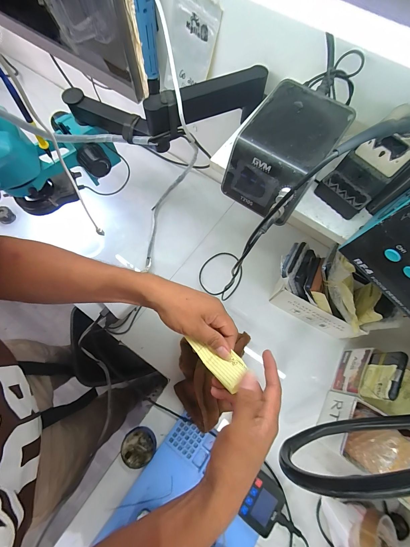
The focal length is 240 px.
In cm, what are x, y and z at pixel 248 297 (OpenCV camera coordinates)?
(10.2, 5.6, 55.2)

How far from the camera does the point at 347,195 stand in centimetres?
29.7

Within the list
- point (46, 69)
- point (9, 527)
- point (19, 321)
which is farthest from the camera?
point (19, 321)

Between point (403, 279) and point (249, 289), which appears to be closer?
point (403, 279)

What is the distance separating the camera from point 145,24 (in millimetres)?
392

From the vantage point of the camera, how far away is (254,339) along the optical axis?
0.530 m

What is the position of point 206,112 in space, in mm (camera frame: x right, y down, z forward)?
(2, -251, 367)

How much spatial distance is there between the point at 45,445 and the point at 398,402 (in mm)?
650

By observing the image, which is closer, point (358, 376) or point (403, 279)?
point (403, 279)

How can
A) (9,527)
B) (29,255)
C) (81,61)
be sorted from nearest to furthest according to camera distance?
(81,61), (9,527), (29,255)

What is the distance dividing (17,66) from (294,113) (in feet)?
3.114

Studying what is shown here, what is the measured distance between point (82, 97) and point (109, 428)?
1.007m

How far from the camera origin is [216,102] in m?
0.358

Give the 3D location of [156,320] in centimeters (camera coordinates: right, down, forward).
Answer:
(-11.0, 10.7, 53.3)

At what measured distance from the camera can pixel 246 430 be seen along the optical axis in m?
0.252

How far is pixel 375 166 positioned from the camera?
0.270 m

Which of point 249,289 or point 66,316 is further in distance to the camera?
point 66,316

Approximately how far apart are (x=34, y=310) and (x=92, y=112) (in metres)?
1.185

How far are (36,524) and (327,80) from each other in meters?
0.820

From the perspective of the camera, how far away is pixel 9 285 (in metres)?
0.303

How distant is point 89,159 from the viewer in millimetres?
431

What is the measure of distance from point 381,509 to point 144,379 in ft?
3.211

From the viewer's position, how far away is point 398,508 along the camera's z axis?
0.419 m
